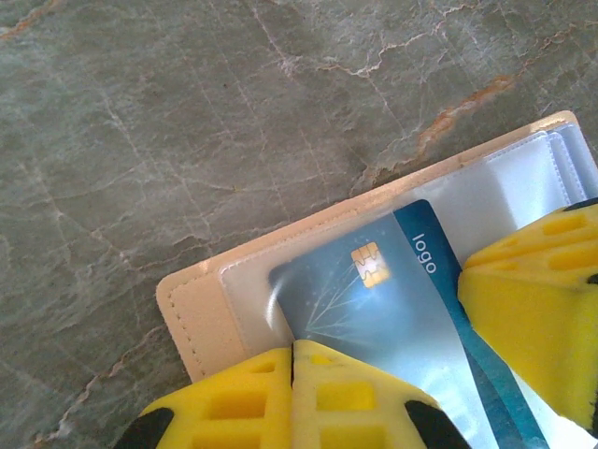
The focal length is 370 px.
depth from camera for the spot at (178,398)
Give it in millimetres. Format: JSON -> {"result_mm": 65}
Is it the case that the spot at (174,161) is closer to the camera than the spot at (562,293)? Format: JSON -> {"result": false}
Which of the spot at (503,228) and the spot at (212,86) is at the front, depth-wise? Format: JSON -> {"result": "spot at (212,86)"}
